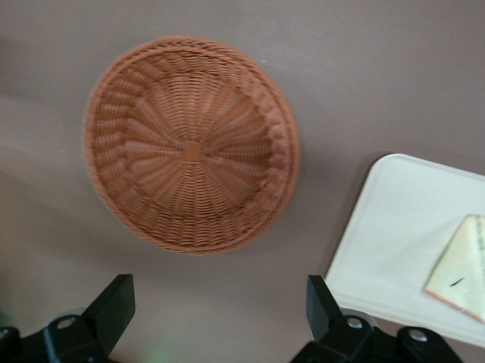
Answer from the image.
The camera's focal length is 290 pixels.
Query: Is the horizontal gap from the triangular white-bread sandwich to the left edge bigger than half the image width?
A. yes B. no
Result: A
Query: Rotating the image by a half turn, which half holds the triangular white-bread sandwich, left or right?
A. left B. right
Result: A
